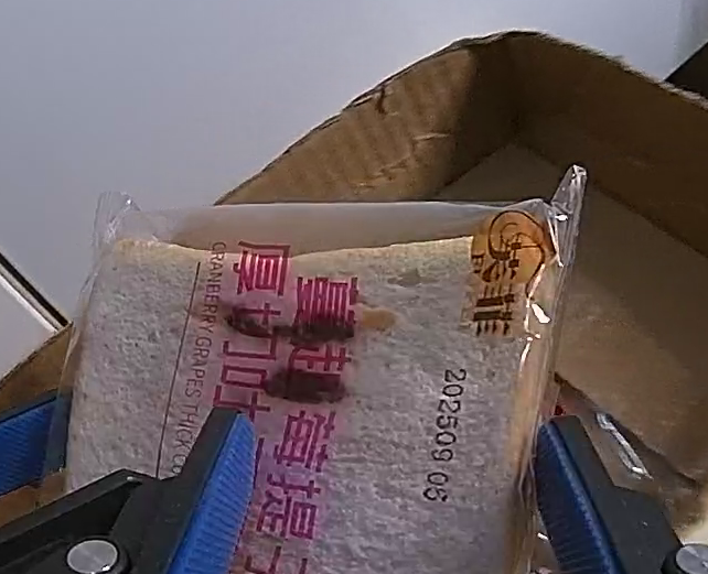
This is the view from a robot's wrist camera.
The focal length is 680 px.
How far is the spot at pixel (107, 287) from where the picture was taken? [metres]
~0.151 m
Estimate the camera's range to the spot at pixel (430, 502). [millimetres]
~110 mm
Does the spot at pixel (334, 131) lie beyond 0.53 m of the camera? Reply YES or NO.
NO
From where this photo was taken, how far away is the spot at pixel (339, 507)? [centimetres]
~11.4 cm
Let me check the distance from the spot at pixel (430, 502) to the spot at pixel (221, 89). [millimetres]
~205 mm
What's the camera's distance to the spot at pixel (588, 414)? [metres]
~0.206 m
